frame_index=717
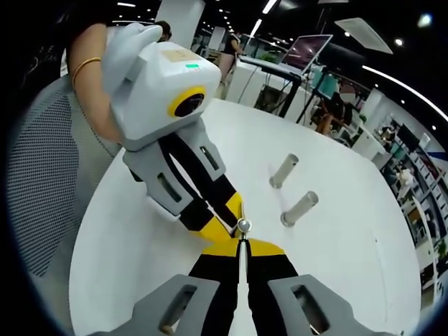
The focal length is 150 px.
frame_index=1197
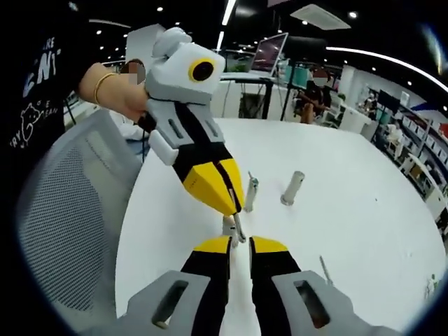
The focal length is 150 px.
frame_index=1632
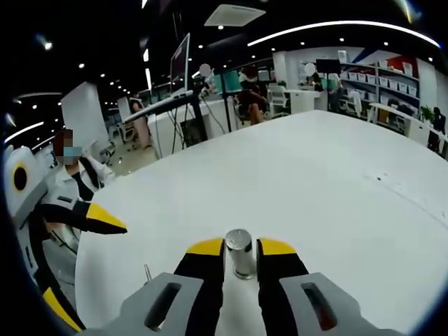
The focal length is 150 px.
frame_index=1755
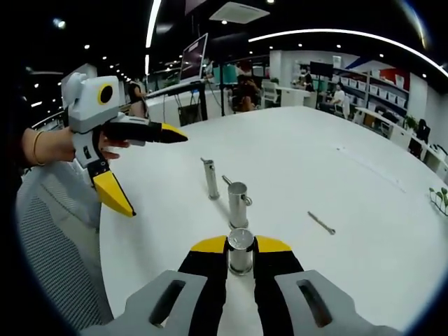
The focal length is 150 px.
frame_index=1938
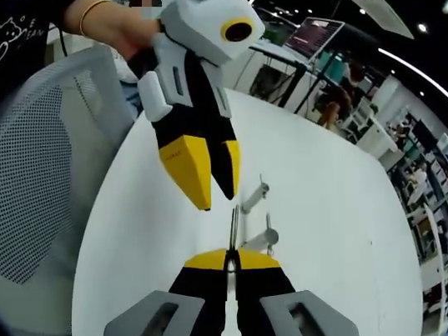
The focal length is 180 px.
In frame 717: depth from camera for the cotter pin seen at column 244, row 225 12.1 cm
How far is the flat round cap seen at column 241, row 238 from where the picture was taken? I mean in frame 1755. 11.0 cm
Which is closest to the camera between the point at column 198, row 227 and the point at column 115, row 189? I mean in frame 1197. The point at column 198, row 227
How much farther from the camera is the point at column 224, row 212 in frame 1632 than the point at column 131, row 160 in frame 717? 11.4 cm
